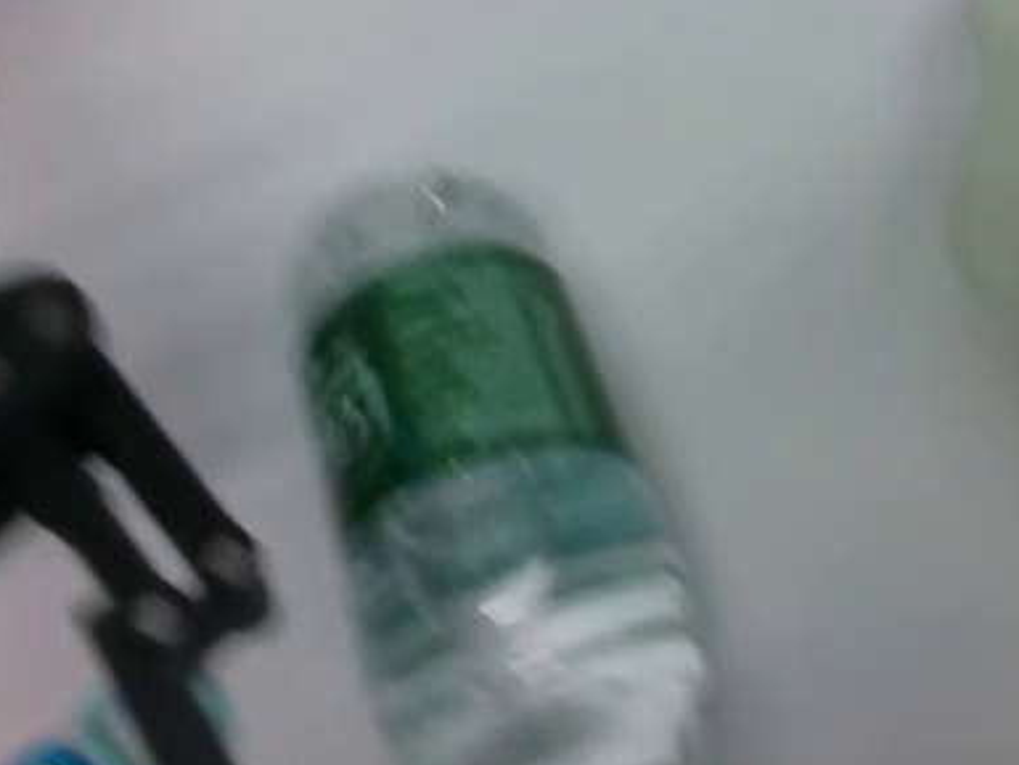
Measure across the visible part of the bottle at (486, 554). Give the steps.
Actual size ≈ 6.0 cm
Opposite edges: (350, 583), (671, 515)
Apparent size = √((671 - 350)² + (583 - 515)²) = 328 px
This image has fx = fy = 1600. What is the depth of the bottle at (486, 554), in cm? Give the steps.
Depth = focal length × actual size / apparent size = 1600 × 6.0 / 328 = 29.3 cm
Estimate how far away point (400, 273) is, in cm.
31.6
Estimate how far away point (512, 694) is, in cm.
26.3
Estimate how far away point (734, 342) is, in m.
0.36
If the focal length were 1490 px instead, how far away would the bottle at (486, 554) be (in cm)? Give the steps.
Depth = focal length × actual size / apparent size = 1490 × 6.0 / 328 = 27.3 cm
